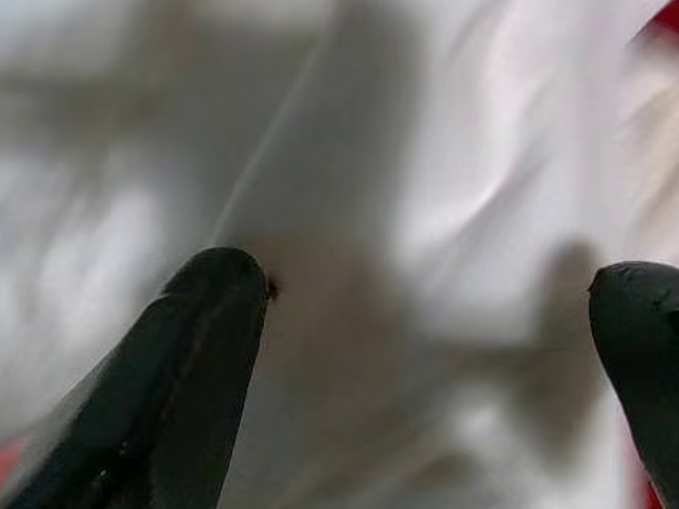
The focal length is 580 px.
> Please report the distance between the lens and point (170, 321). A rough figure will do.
8 centimetres.
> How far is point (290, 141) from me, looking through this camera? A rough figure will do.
11 centimetres.
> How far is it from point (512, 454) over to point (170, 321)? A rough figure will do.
8 centimetres.
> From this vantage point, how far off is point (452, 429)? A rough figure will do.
11 centimetres.
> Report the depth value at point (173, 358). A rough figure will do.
7 centimetres.
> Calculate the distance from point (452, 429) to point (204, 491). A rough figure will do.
5 centimetres.
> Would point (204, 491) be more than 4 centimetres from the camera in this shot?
Yes.
